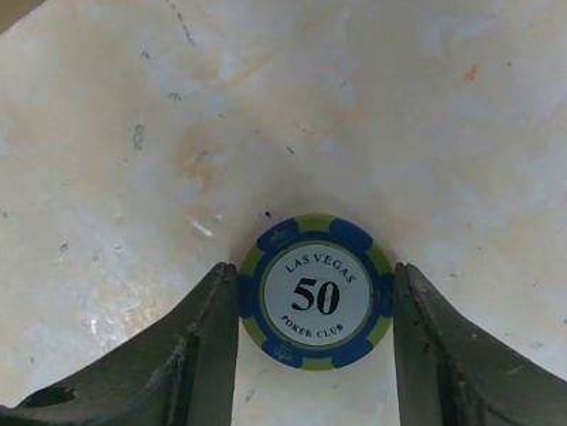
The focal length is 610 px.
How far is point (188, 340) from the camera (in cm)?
9.6
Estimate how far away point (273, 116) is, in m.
0.147
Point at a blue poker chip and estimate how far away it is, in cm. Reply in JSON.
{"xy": [317, 276], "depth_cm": 15.0}
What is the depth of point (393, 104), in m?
0.145
